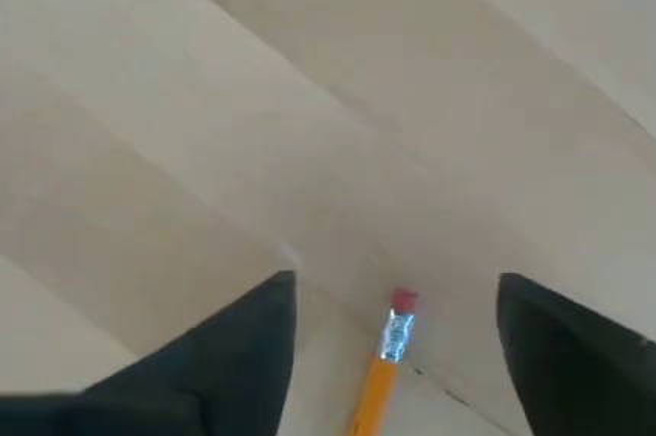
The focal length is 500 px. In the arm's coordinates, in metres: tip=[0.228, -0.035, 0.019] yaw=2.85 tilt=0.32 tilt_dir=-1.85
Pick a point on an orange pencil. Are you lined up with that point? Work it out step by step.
Orange pencil: pixel (382, 372)
Spot straight below the gripper: (391, 276)
Gap right in the picture ≈ -0.003 m
Gap up in the picture ≈ -0.025 m
Picture right, in the arm's axes = (cos(yaw), sin(yaw)) = (cos(2.85), sin(2.85)) = (-0.958, 0.287)
Picture up, in the arm's axes = (-sin(yaw), cos(yaw)) = (-0.287, -0.958)
Move = gap right × picture right + gap up × picture up = -0.003 × (-0.958, 0.287) + (-0.025) × (-0.287, -0.958) = (0.010, 0.023) m
Target = tip + move = (0.228, -0.035) + (0.010, 0.023) = (0.238, -0.012) m
Length of the move = √(0.010² + 0.023²) = 0.025 m
Lined up (within 0.02 m)? 0.025 ≥ 0.02, so no
